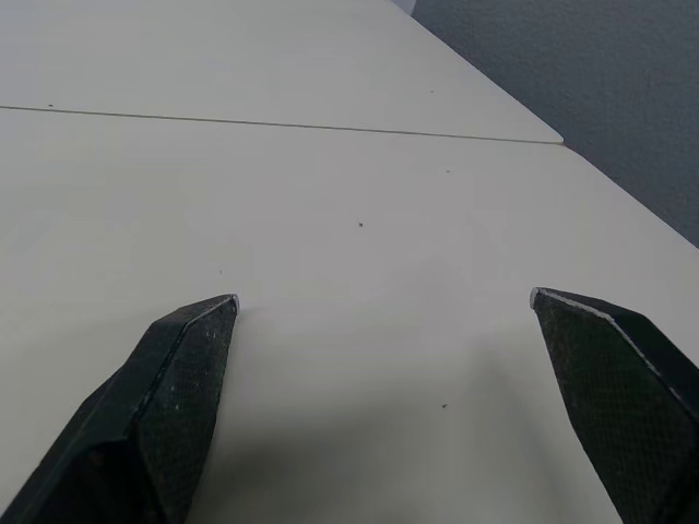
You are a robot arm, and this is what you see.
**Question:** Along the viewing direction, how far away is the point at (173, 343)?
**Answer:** Around 6.9 cm.

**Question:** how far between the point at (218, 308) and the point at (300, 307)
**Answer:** Around 3.3 cm.

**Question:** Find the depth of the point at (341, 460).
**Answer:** Around 9.3 cm.

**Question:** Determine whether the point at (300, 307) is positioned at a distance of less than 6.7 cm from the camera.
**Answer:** Nope.

